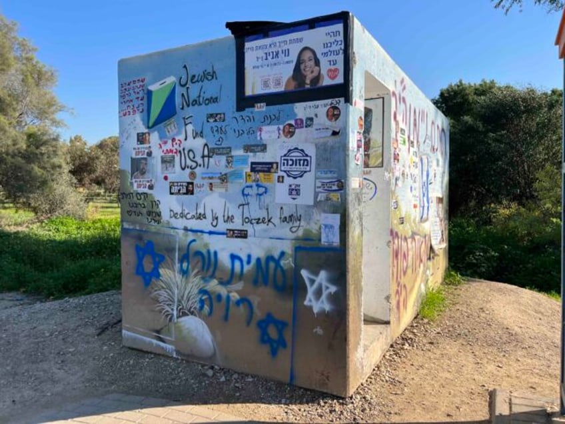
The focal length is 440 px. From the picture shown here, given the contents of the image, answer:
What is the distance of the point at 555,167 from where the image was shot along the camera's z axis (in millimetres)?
10859

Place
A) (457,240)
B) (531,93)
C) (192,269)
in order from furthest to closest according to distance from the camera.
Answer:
(531,93) → (457,240) → (192,269)

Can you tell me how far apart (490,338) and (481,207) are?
366 inches

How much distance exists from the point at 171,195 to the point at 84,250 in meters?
7.94

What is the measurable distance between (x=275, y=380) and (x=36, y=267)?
8291 mm

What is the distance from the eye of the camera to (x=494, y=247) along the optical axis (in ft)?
33.5

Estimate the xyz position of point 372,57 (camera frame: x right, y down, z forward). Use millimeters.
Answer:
(789, -1358, 3898)

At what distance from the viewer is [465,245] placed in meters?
10.4

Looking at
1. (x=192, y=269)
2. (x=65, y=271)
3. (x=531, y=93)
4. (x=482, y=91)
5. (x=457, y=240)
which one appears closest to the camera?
(x=192, y=269)

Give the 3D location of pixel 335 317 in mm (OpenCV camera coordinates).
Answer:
(418, 829, 3498)

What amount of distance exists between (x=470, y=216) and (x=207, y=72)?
1170 centimetres

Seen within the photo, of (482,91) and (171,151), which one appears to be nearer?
(171,151)

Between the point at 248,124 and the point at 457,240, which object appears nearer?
the point at 248,124

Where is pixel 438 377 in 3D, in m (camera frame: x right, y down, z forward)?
(1.49, 1.57, 4.21)

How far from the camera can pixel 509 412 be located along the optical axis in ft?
9.65

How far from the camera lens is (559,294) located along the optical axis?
318 inches

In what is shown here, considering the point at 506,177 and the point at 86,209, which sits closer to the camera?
the point at 506,177

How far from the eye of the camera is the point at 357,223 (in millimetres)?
3611

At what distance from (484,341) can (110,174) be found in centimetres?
3736

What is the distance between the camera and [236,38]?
3.84 m

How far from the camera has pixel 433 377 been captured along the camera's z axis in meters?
4.20

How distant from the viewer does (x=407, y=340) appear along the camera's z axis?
5086 millimetres

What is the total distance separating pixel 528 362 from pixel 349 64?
3637 mm
